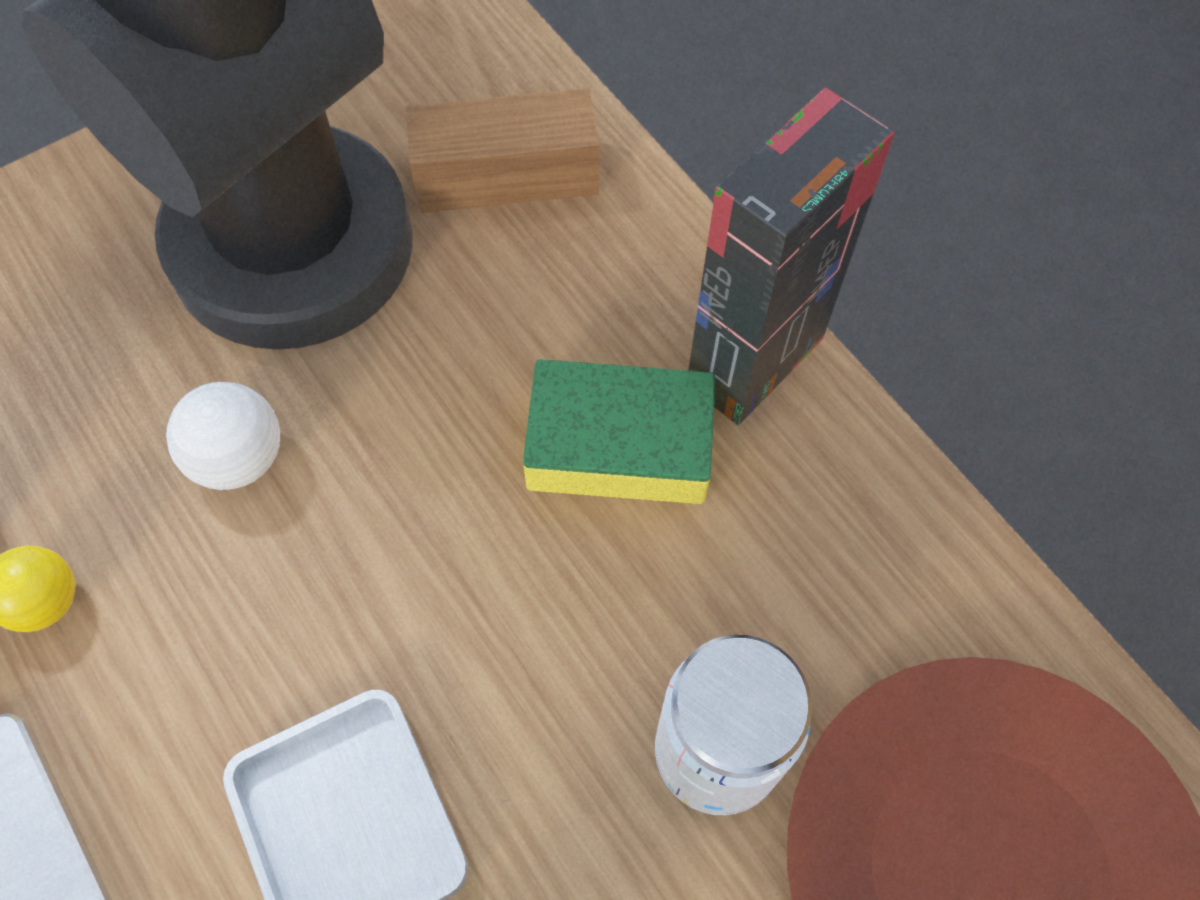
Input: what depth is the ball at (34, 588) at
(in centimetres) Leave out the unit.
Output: 55.2
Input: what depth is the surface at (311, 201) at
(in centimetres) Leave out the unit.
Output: 60.0
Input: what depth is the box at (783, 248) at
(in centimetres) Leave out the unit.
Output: 48.5
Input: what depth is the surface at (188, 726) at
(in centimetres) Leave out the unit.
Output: 56.2
